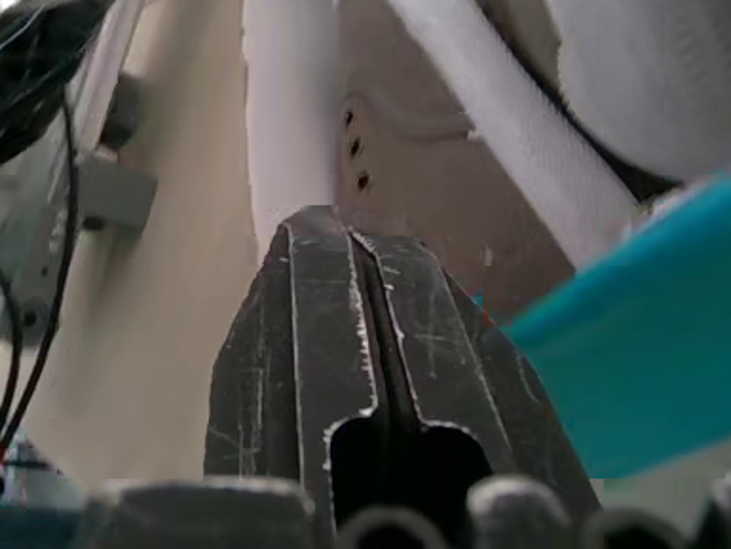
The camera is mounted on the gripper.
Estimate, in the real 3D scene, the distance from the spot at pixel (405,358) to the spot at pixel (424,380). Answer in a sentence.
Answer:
It comes to 3 mm.
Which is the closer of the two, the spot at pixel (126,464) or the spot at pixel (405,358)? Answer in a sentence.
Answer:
The closer one is the spot at pixel (405,358).
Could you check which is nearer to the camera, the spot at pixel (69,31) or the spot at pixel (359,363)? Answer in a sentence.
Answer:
The spot at pixel (359,363) is nearer.
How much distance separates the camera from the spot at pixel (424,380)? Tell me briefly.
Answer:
Close to 66 mm.
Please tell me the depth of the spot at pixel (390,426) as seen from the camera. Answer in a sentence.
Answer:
The spot at pixel (390,426) sits about 64 mm away.
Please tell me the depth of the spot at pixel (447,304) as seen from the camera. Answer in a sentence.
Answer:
It's roughly 75 mm from the lens.
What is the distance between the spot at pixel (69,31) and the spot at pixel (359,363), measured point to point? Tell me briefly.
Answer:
Just about 215 mm.
